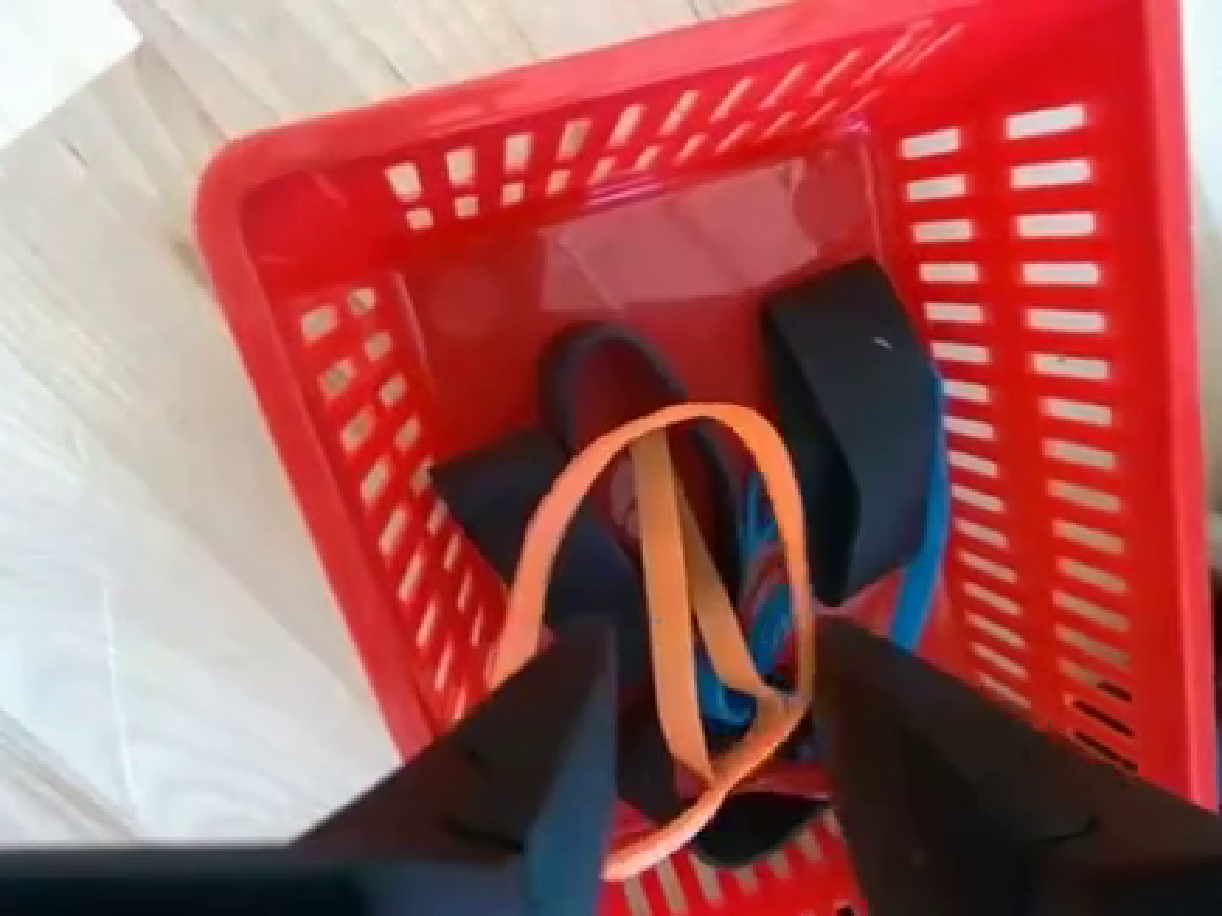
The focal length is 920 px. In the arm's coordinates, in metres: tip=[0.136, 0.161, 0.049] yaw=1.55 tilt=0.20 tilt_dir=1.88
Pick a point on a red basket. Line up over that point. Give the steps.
Red basket: pixel (422, 268)
Where the gripper would land: (669, 559)
Offset right in the image ≈ -0.036 m
Offset up in the image ≈ 0.042 m
Image right, in the arm's axes = (cos(yaw), sin(yaw)) = (cos(1.55), sin(1.55)) = (0.021, 1.000)
Image up, in the arm's axes = (-sin(yaw), cos(yaw)) = (-1.000, 0.021)
Move = offset right * image right + offset up * image up = -0.036 * (0.021, 1.000) + 0.042 * (-1.000, 0.021) = (-0.043, -0.035) m
Goal = tip + move = (0.136, 0.161) + (-0.043, -0.035) = (0.093, 0.126) m
Distance to move = sqrt((-0.043)^2 + (-0.035)^2) = 0.055 m
Lined up already (within 0.02 m)? 0.055 >= 0.02, so no
